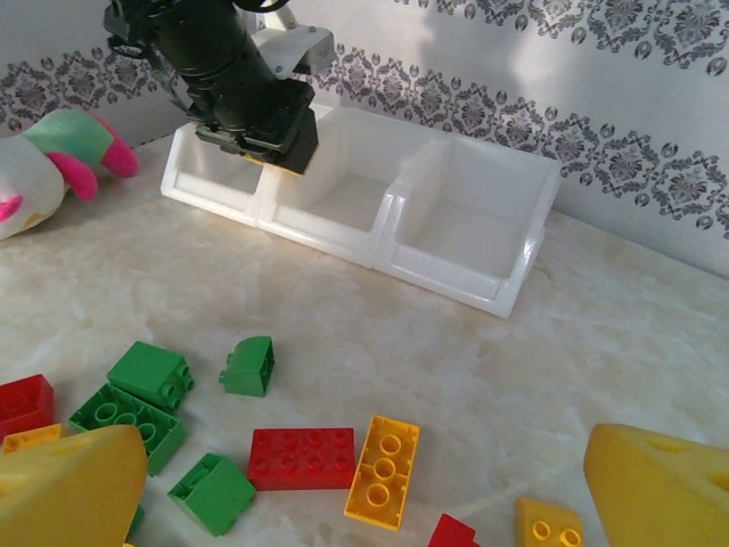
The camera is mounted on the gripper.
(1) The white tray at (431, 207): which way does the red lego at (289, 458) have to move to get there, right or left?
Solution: Right.
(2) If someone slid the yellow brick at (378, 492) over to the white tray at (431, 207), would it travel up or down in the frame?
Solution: Up.
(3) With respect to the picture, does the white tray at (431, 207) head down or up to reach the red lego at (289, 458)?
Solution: Down.
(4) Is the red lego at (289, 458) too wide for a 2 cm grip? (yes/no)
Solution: Yes.
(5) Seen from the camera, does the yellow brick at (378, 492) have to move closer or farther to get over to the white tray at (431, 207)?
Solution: Farther.
